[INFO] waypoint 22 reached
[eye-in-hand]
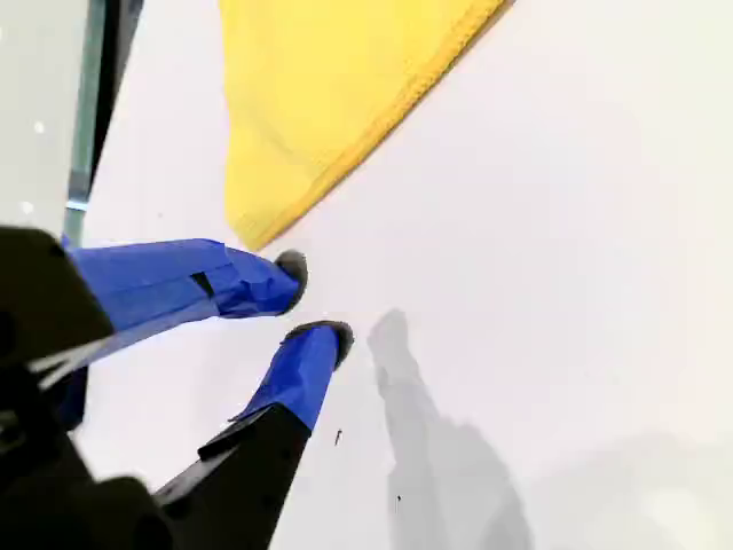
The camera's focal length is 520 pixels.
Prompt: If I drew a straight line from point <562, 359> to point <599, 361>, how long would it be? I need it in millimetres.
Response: Approx. 8 mm

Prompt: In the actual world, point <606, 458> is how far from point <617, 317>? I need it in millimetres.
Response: Approx. 28 mm

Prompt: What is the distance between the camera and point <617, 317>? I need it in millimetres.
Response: Approx. 100 mm

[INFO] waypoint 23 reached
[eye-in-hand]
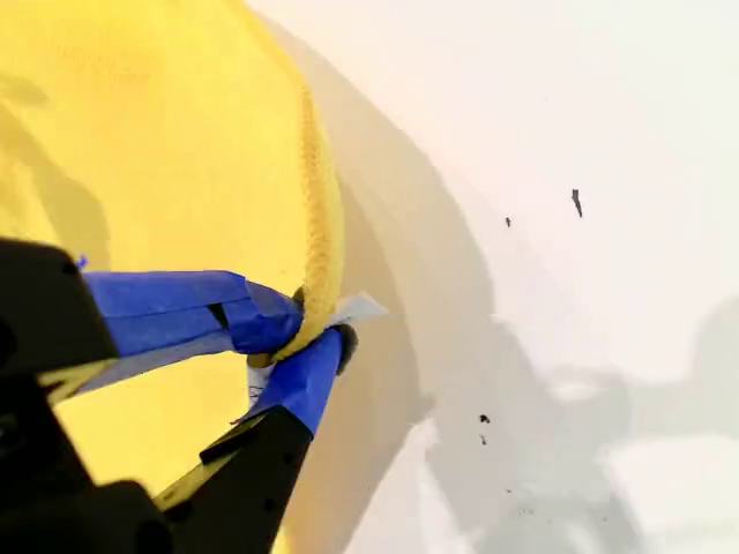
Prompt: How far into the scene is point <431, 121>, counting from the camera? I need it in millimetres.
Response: Approx. 186 mm

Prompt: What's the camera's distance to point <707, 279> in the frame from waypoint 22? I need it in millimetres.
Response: Approx. 88 mm

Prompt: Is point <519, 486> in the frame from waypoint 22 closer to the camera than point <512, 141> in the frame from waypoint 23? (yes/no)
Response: Yes

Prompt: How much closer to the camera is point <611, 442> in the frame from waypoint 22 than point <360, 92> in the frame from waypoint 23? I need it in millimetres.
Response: 93 mm

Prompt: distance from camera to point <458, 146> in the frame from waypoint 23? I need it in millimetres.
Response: Approx. 183 mm

